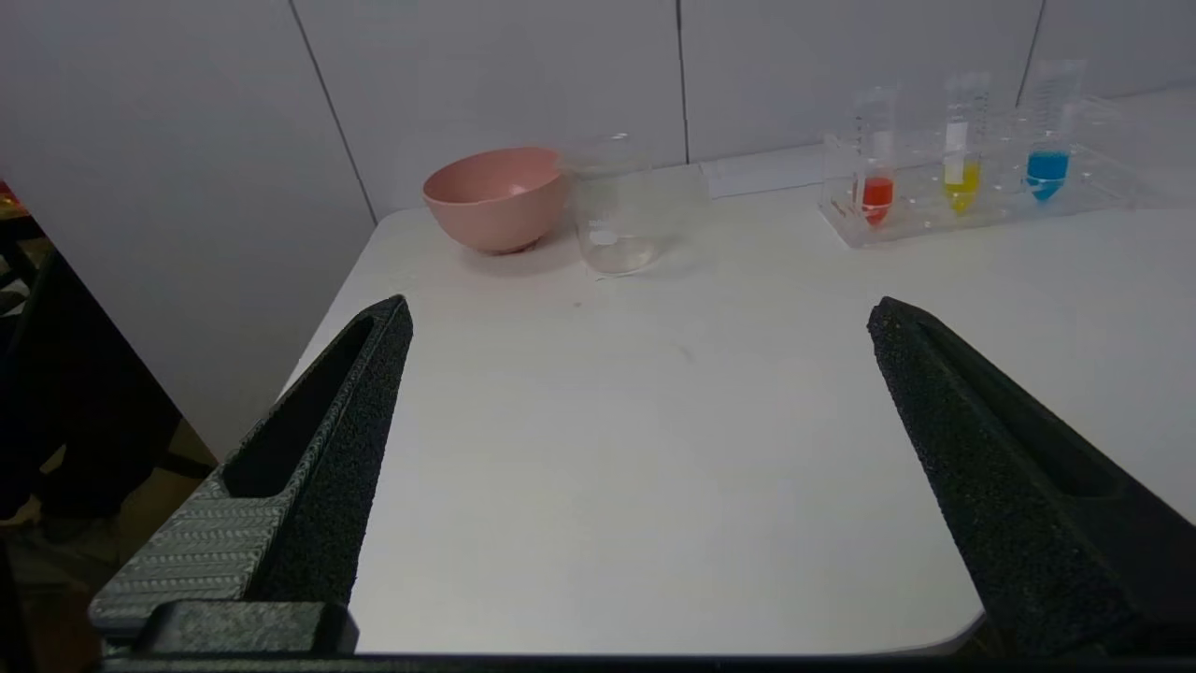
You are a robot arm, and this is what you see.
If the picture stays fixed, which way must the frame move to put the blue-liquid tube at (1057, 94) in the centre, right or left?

Right

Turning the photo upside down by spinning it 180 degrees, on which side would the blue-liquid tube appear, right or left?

Left

